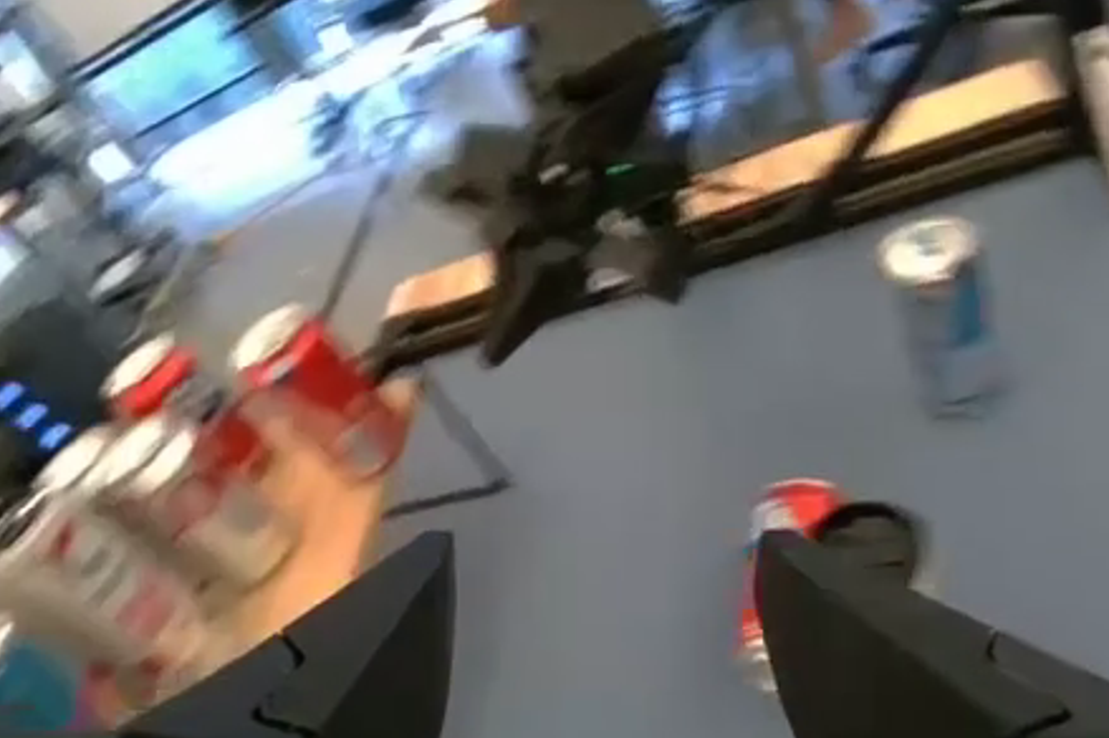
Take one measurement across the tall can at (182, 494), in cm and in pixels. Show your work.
Actual size: about 12.9 cm
Edge pixels: (120, 435), (266, 574)
Apparent size = sqrt((266 - 120)^2 + (574 - 435)^2) = 202 px
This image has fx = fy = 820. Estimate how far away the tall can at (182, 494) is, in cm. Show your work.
Depth = focal length * actual size / apparent size = 820 * 12.9 / 202 = 52.4 cm
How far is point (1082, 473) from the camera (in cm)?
49.6
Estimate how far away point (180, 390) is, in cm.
57.0
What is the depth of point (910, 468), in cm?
55.6
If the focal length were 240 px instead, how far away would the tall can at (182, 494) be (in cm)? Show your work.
Depth = focal length * actual size / apparent size = 240 * 12.9 / 202 = 15.3 cm
